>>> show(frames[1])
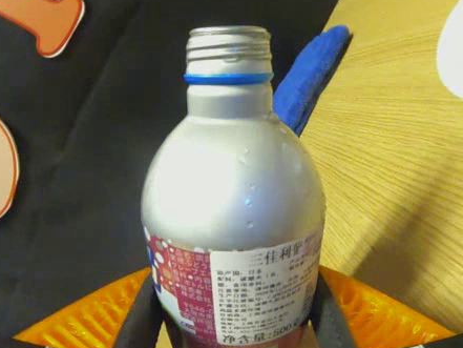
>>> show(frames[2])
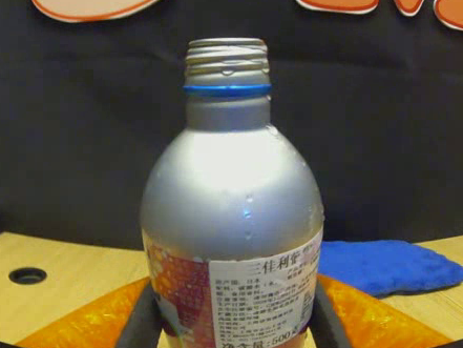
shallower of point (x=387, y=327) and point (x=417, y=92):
Point (x=387, y=327).
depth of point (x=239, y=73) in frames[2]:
8.8 centimeters.
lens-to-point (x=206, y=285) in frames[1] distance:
9.6 centimeters.
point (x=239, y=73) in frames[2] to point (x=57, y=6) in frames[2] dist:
47.0 centimeters.
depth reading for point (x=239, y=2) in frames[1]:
48.3 centimeters.
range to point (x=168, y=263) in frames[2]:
9.9 centimeters.
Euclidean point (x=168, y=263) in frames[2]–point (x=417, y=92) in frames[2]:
48.0 centimeters.
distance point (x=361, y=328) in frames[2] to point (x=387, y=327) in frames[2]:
0.9 centimeters.
